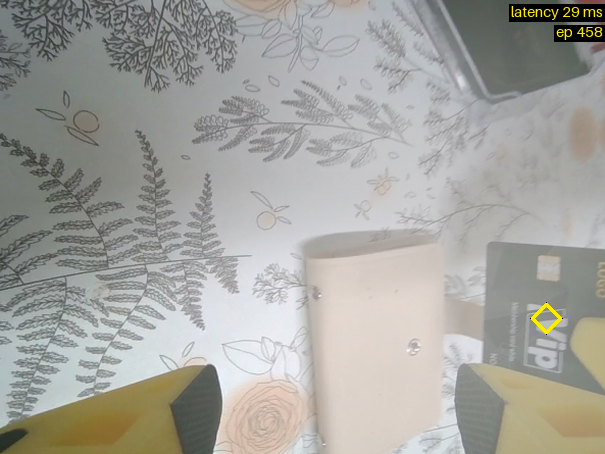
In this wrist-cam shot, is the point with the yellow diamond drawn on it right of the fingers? yes
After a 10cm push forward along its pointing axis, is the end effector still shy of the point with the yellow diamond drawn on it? no
